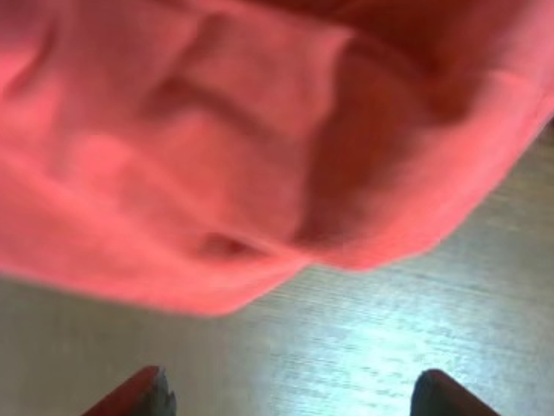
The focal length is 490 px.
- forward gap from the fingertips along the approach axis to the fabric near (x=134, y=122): 11.0 cm.
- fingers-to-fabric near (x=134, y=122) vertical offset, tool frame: Up: 2.5 cm.
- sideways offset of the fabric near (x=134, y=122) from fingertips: Left: 5.9 cm.
